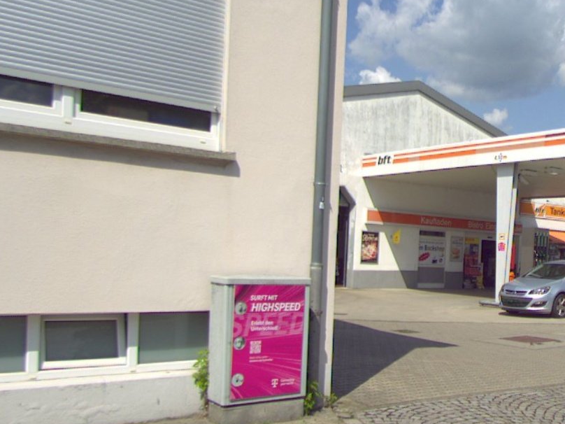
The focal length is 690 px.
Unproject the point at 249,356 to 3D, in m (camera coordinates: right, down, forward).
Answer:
(-0.25, 1.10, 5.58)

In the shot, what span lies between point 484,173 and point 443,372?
16764 millimetres

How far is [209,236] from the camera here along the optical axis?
5866 millimetres

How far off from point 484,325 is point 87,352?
421 inches

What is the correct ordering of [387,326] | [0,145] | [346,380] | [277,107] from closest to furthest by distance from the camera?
[0,145] < [277,107] < [346,380] < [387,326]

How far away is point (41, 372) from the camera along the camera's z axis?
5.39 metres

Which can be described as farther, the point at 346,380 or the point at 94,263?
the point at 346,380

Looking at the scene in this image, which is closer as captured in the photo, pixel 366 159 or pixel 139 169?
pixel 139 169

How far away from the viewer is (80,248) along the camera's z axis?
5391 mm

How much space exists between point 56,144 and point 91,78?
1.84 feet

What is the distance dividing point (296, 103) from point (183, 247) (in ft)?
5.19

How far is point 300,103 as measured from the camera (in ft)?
20.7

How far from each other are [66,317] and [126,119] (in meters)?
1.51

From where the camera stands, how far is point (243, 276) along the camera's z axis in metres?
5.72

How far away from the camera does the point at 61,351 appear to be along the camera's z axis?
5.53 m

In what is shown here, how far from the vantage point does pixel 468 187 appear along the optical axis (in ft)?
95.9

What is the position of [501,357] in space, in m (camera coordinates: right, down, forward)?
(3.22, 2.06, 9.83)

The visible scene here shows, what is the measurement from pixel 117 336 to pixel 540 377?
5.02m

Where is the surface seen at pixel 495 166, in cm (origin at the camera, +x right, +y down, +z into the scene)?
(688, -146, 2189)

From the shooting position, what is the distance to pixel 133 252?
18.3ft

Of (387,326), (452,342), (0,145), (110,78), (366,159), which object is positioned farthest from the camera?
(366,159)

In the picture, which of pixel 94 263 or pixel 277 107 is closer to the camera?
pixel 94 263

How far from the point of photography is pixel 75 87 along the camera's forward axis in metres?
5.51
